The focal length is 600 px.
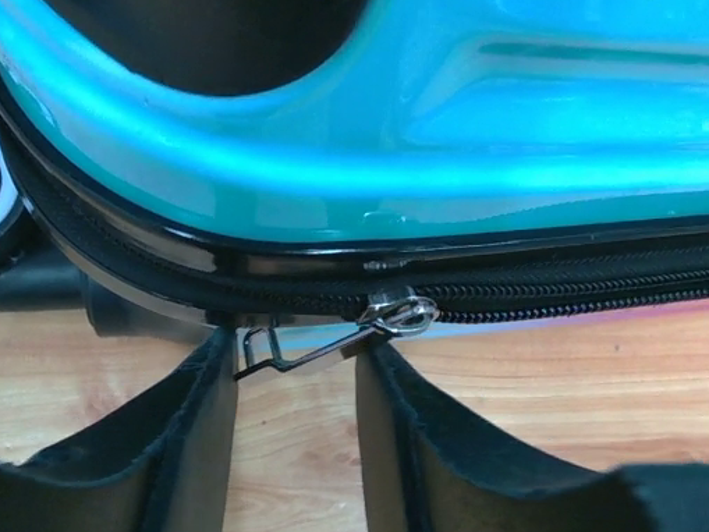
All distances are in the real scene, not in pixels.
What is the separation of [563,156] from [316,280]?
4.7 cm

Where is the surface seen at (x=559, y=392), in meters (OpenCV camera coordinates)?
(0.084, 0.052, 0.256)

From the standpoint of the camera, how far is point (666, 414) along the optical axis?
26.5 cm

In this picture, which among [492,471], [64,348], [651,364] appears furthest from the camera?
[651,364]

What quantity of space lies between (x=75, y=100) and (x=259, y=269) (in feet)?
0.134

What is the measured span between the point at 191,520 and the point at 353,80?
0.066 m

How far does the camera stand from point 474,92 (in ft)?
0.285

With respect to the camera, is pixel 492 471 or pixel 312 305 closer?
pixel 492 471

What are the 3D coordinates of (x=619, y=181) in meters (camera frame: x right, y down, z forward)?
(0.046, -0.015, 0.108)

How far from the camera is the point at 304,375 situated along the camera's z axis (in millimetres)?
229

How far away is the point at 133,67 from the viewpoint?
8.0 cm

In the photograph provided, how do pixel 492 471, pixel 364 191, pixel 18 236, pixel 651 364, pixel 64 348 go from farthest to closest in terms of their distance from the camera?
1. pixel 651 364
2. pixel 64 348
3. pixel 18 236
4. pixel 364 191
5. pixel 492 471

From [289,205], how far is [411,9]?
35mm

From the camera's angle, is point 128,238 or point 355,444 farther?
point 355,444

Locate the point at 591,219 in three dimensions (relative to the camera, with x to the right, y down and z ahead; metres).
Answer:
(0.044, -0.009, 0.116)

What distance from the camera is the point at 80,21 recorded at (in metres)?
0.078

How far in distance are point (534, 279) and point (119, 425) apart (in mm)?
82

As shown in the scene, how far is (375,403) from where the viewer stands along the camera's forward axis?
114mm

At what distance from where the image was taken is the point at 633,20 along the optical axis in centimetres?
8.0

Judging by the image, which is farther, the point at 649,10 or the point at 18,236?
the point at 18,236

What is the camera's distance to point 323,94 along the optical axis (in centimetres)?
8.1

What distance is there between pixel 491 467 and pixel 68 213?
8.3 cm

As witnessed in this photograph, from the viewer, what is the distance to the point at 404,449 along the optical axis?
84 mm
